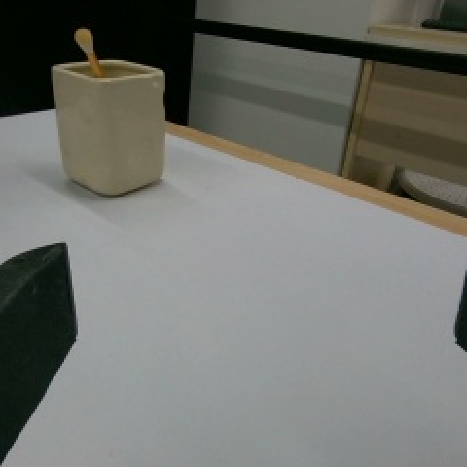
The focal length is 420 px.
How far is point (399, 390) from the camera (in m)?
0.220
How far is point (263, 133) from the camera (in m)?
1.718
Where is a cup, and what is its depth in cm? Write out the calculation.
Position in the image: (109, 125)
Opposite edges: (57, 128), (164, 128)
Size in pixels = 164 - 57 = 107 px
True size ≈ 9.7 cm
Depth = focal length × true size / size in pixels = 420 × 9.7 / 107 = 38.1 cm
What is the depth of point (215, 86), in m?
1.791
